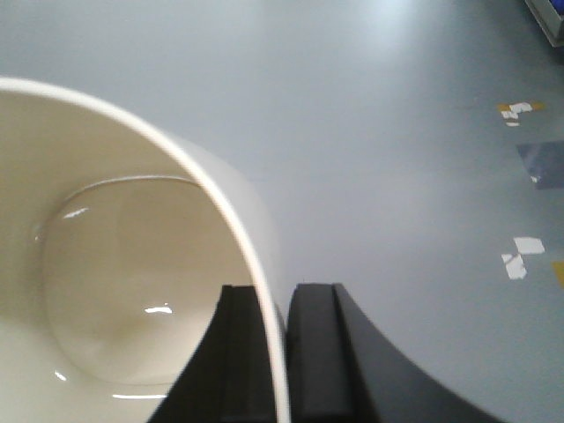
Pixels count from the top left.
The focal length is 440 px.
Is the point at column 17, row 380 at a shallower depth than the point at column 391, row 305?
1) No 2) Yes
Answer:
2) Yes
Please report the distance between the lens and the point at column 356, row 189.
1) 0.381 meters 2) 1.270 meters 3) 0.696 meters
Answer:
2) 1.270 meters
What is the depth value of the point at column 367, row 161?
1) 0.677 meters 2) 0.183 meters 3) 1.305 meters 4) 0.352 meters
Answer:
3) 1.305 meters
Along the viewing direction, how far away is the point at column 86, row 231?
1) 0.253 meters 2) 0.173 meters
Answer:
2) 0.173 meters
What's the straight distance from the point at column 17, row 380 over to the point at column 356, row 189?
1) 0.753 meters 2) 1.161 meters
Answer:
2) 1.161 meters
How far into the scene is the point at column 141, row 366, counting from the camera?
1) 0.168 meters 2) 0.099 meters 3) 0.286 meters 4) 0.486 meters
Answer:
1) 0.168 meters
